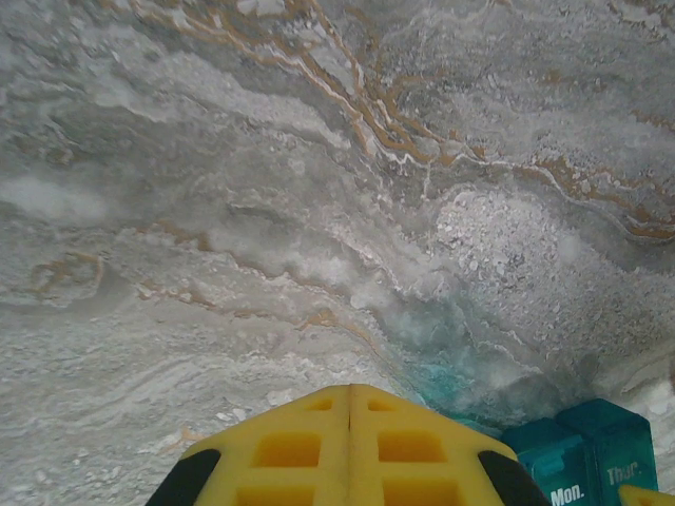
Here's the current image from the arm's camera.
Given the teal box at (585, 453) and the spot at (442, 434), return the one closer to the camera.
the spot at (442, 434)
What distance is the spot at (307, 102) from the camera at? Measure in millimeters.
152 mm
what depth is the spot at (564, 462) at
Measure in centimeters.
15.7 cm
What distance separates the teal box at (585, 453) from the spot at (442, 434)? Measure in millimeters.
132 mm
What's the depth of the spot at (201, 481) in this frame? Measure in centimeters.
5.6 cm
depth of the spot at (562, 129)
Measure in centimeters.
17.8 cm
